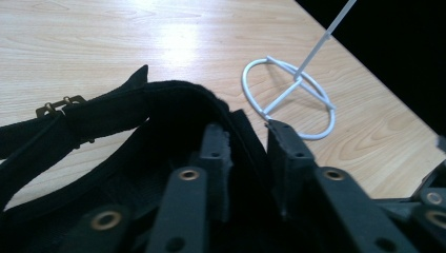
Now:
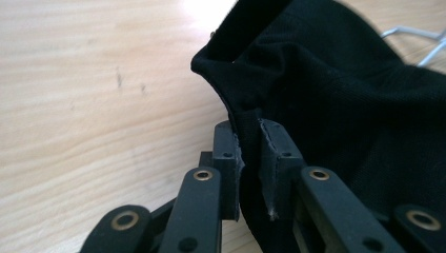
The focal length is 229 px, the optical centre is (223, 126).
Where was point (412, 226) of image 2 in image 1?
on the gripper
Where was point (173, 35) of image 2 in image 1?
out of view
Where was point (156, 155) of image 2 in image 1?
out of view
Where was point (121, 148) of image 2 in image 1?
out of view
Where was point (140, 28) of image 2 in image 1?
out of view
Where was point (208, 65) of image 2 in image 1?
moved
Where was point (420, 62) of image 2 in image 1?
[281, 97]
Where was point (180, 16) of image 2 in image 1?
out of view
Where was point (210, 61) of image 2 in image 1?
moved
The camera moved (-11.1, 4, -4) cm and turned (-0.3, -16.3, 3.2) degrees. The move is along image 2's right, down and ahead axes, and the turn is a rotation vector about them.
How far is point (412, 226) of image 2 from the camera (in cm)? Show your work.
Same point in image 1: it moves with the camera, so can't triangulate
Depth ≈ 5.3 cm
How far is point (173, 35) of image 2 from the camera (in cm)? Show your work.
Same point in image 1: out of view, so can't triangulate
Depth ≈ 28.3 cm
